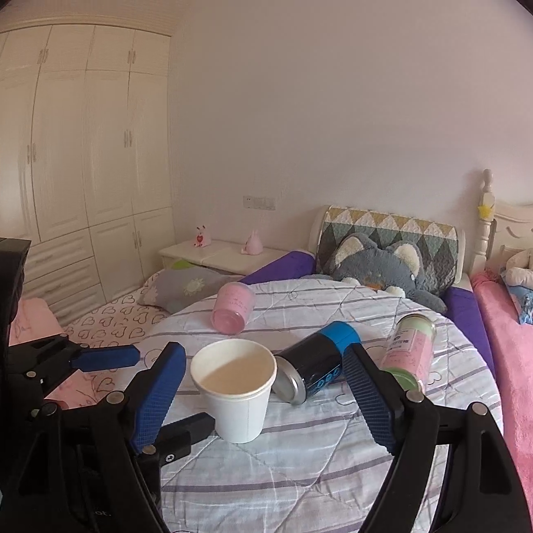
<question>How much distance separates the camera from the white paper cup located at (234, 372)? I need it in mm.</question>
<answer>~230mm.</answer>
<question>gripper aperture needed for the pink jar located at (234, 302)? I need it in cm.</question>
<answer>~5.7cm.</answer>
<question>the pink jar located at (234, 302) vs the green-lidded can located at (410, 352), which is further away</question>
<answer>The pink jar.</answer>
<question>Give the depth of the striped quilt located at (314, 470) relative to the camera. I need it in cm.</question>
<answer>~18.1cm.</answer>
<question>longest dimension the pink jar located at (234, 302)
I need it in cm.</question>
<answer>~8.7cm.</answer>
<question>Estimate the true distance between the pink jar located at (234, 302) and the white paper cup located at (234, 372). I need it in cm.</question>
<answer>~16.7cm.</answer>
